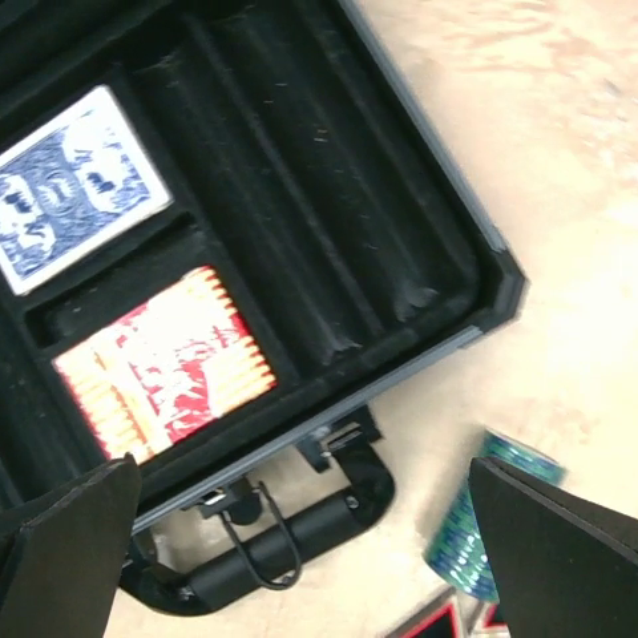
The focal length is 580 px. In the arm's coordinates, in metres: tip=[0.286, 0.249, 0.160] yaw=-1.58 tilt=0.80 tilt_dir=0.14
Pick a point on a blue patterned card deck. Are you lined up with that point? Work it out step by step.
Blue patterned card deck: pixel (69, 186)
Going straight down, the gripper lands at: (339, 423)
Gap right in the image: about -0.130 m
Gap up in the image: about 0.112 m
Image right, in the arm's axes = (cos(yaw), sin(yaw)) = (cos(-1.58), sin(-1.58)) = (-0.009, -1.000)
Image up, in the arm's axes = (-sin(yaw), cos(yaw)) = (1.000, -0.009)
Move = gap right * image right + gap up * image up = -0.130 * (-0.009, -1.000) + 0.112 * (1.000, -0.009) = (0.113, 0.129) m
Target = tip + move = (0.286, 0.249) + (0.113, 0.129) = (0.399, 0.378) m
Distance to move = sqrt(0.113^2 + 0.129^2) = 0.171 m
Lined up (within 0.02 m)? 0.171 >= 0.02, so no
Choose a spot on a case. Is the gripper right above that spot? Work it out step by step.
Case: pixel (324, 209)
Going straight down, the gripper lands at: (339, 423)
Gap right in the image: about -0.009 m
Gap up in the image: about 0.100 m
Image right, in the arm's axes = (cos(yaw), sin(yaw)) = (cos(-1.58), sin(-1.58)) = (-0.009, -1.000)
Image up, in the arm's axes = (-sin(yaw), cos(yaw)) = (1.000, -0.009)
Move = gap right * image right + gap up * image up = -0.009 * (-0.009, -1.000) + 0.100 * (1.000, -0.009) = (0.100, 0.008) m
Target = tip + move = (0.286, 0.249) + (0.100, 0.008) = (0.386, 0.257) m
Distance to move = sqrt(0.100^2 + 0.008^2) = 0.100 m
Lined up (within 0.02 m)? 0.100 >= 0.02, so no
